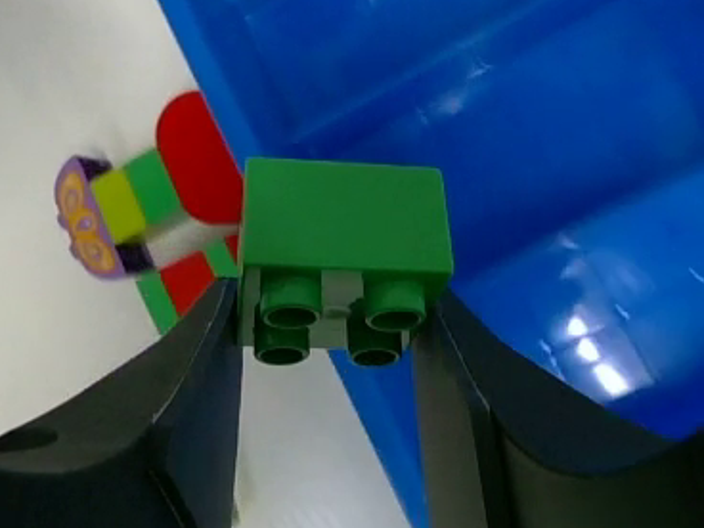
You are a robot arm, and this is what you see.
Question: With the gripper opened to 5.2 cm, will the small green studded brick near [343, 242] fit between the fingers?
A) Yes
B) No
Answer: A)

